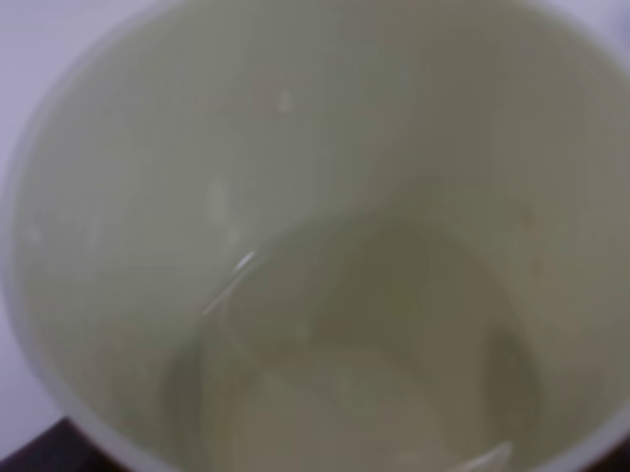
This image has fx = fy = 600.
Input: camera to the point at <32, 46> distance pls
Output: 14.0 inches
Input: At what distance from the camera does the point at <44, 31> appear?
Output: 14.3 inches
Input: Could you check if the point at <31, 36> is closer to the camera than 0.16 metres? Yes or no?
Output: No
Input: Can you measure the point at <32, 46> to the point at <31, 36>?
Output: 0.4 inches
